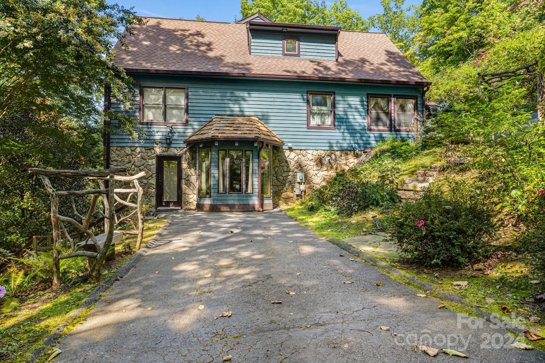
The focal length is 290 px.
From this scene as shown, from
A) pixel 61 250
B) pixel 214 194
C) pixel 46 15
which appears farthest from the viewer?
pixel 214 194

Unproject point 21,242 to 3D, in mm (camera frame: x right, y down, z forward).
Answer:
(-7872, 1906, 9016)

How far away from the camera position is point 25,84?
706 cm

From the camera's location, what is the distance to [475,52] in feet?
65.9

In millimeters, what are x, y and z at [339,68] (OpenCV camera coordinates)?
(3477, -5889, 14906)

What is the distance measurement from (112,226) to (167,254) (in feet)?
5.51

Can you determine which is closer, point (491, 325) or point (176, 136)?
point (491, 325)

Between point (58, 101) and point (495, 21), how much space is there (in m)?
24.9

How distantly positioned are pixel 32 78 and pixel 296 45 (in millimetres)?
11926

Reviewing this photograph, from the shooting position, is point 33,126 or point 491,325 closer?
point 491,325

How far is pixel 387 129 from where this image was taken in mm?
14766

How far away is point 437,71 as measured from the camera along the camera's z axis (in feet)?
84.3

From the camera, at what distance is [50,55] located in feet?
22.3

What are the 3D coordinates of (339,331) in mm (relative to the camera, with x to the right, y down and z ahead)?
(664, 1477, 2824)

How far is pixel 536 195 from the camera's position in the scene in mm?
4172

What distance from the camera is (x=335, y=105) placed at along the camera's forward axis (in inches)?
568

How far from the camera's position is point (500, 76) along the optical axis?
27.1 ft

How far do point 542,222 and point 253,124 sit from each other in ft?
35.9

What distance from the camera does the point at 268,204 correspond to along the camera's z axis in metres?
13.2

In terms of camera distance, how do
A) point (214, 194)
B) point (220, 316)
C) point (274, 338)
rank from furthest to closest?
point (214, 194), point (220, 316), point (274, 338)

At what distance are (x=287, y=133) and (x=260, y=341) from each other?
39.7ft

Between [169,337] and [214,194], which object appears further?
[214,194]

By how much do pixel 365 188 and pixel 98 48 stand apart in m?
8.76
